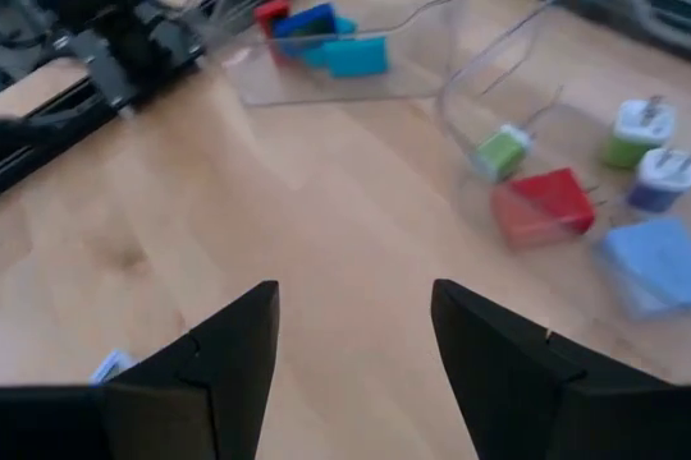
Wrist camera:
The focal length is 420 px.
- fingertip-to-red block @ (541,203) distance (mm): 242
